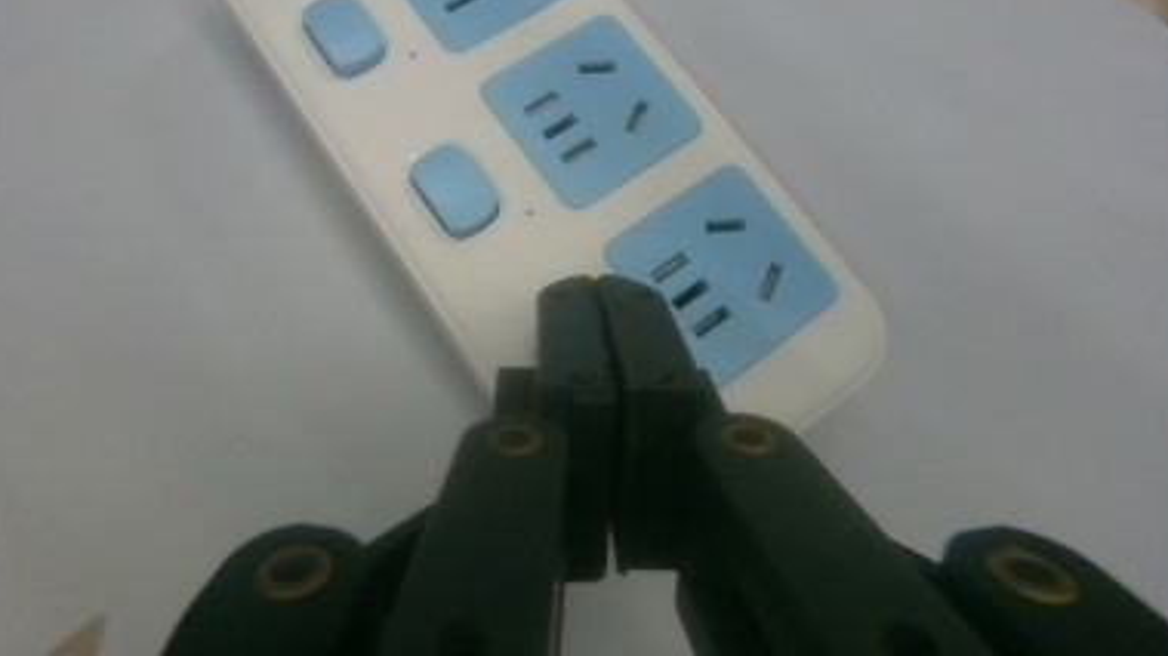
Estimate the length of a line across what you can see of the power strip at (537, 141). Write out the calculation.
Real span ~ 7.1 cm
Endpoints: (397, 258), (658, 41)
Span in the image = sqrt((658 - 397)**2 + (258 - 41)**2) = 339 px
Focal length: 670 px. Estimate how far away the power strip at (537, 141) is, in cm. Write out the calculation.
Depth = focal length * real span / span in the image = 670 * 7.1 / 339 = 14.0 cm
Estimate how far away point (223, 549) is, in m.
0.138
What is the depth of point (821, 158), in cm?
16.9
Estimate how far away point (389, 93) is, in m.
0.135
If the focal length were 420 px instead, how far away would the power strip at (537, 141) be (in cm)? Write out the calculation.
Depth = focal length * real span / span in the image = 420 * 7.1 / 339 = 8.8 cm
